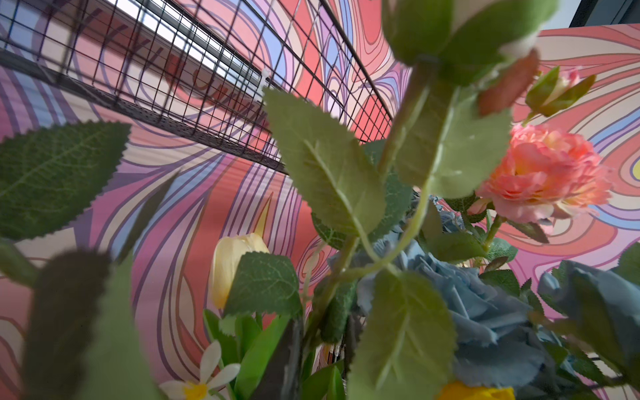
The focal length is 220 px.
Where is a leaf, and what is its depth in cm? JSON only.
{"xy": [58, 163], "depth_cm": 6.5}
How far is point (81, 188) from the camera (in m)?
0.068
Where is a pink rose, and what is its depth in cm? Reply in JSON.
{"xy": [550, 179], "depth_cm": 14.2}
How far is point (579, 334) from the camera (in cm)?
12.2
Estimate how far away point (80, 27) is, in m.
0.174
